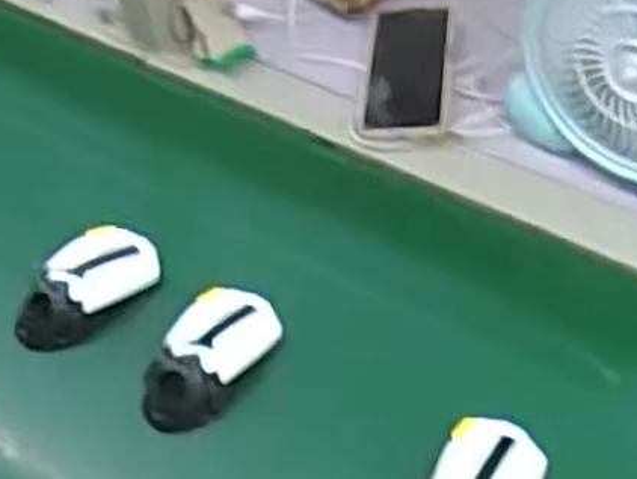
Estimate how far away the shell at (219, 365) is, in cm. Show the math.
Edges: (259, 294), (150, 425)
Actual size ≈ 12.7 cm
Apparent size = √((259 - 150)² + (425 - 294)²) = 170 px
Focal length ≈ 1070 px
Distance from the camera = focal length · actual size / apparent size = 1070 · 12.7 / 170 = 79.9 cm
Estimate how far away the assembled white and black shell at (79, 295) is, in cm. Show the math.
Edges: (17, 338), (146, 236)
Actual size ≈ 13.0 cm
Apparent size = √((146 - 17)² + (338 - 236)²) = 164 px
Distance from the camera = focal length · actual size / apparent size = 1070 · 13.0 / 164 = 84.8 cm
